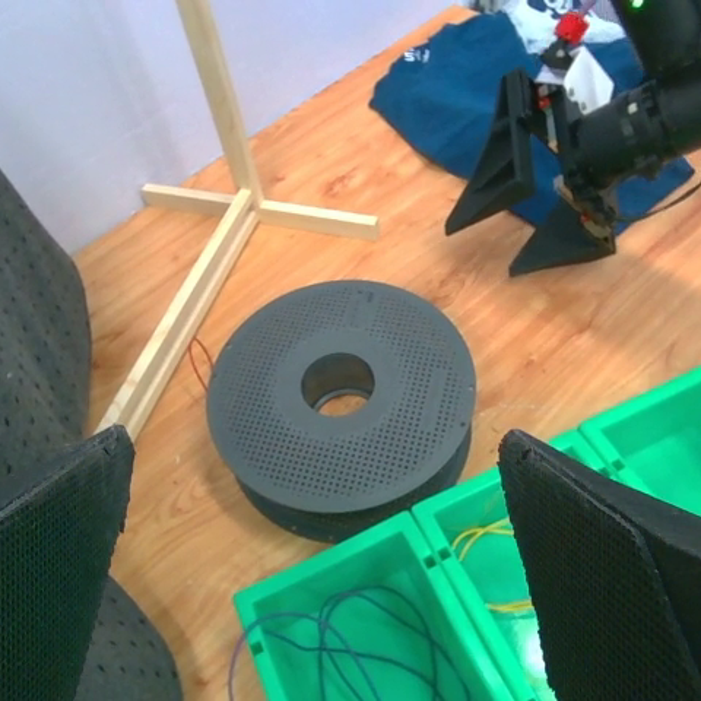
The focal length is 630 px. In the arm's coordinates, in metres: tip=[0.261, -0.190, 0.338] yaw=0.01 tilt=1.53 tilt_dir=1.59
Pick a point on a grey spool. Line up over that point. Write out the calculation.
Grey spool: pixel (348, 336)
Going straight down, the gripper lands at: (402, 689)
Error right in the picture ≈ -0.023 m
Error up in the picture ≈ 0.234 m
Picture right, in the arm's axes = (cos(yaw), sin(yaw)) = (cos(0.01), sin(0.01)) = (1.000, 0.010)
Picture up, in the arm's axes = (-sin(yaw), cos(yaw)) = (-0.010, 1.000)
Move = error right × picture right + error up × picture up = -0.023 × (1.000, 0.010) + 0.234 × (-0.010, 1.000) = (-0.025, 0.234) m
New position = tip + move = (0.261, -0.190) + (-0.025, 0.234) = (0.236, 0.044) m
Length of the move = √((-0.025)² + 0.234²) = 0.235 m
Lined up to begin with (within 0.02 m)? 0.235 ≥ 0.02, so no
